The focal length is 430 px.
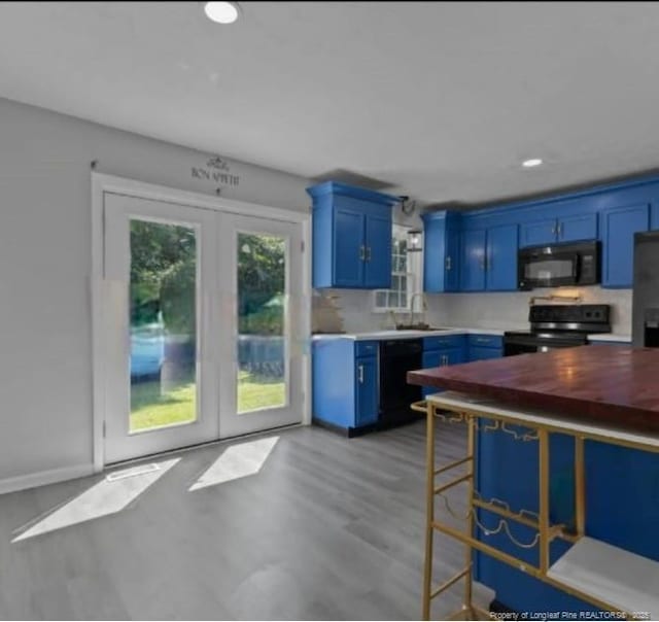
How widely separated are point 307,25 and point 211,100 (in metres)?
2.28

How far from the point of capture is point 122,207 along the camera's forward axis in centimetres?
304

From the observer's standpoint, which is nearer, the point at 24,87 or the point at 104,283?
the point at 24,87

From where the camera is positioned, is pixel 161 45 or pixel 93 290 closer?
pixel 161 45

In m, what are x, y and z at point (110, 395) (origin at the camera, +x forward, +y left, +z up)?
(3.01, 1.55, -0.60)

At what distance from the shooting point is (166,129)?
2945mm

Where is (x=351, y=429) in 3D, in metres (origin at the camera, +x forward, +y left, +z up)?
(3.79, -0.20, -1.06)

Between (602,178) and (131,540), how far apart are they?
190 inches

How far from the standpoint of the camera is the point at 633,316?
12.2 feet

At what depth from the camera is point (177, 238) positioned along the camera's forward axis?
131 inches

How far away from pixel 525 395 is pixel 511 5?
100cm

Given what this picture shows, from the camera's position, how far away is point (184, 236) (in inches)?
132

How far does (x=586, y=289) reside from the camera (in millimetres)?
4539

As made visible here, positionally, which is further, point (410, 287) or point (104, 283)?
point (410, 287)

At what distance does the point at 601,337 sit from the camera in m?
3.97

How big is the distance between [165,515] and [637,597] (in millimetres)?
2157

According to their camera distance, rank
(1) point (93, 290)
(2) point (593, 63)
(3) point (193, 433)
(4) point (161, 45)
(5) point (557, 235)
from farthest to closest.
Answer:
1. (5) point (557, 235)
2. (3) point (193, 433)
3. (1) point (93, 290)
4. (2) point (593, 63)
5. (4) point (161, 45)

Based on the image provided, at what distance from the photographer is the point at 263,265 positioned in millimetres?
3801

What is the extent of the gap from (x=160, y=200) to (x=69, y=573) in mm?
2394

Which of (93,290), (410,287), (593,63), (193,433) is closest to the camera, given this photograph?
(593,63)

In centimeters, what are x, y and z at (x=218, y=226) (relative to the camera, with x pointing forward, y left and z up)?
(351, 91, 70)

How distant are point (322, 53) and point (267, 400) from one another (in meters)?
2.81

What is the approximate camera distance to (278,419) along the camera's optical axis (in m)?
3.96
